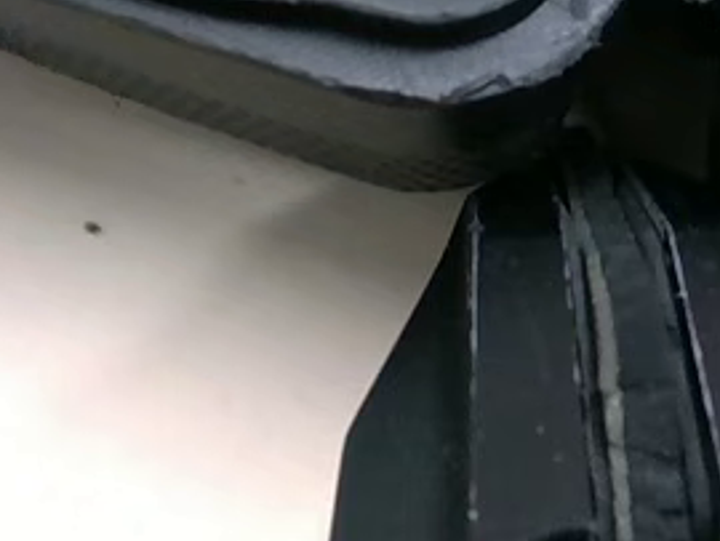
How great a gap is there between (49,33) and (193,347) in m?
0.03

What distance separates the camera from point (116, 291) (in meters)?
0.10

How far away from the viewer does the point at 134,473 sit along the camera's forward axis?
9.7 cm

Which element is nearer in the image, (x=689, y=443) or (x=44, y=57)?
(x=689, y=443)

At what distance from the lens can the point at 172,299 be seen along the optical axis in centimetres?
10.0

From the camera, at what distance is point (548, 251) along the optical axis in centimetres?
7.1

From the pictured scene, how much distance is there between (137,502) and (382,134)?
0.04 meters

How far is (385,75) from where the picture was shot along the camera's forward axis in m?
0.07

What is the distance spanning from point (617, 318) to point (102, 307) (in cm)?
5.3

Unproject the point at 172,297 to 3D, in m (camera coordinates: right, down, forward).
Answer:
(-0.017, 0.002, 0.100)

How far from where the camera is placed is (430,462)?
0.06m

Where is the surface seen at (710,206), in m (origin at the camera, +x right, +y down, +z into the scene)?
(0.025, -0.004, 0.073)

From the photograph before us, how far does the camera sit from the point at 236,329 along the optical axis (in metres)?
0.10

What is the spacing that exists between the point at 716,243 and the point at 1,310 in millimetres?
65

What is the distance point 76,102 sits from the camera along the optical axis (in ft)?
0.35

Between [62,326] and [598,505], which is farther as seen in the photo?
[62,326]

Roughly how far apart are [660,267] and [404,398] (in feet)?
0.06

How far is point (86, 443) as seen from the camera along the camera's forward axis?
0.321 feet

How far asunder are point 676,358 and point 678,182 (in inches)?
0.76

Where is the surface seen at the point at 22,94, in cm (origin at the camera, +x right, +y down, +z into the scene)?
(-3.3, -1.7, 10.7)

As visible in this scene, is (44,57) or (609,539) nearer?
(609,539)
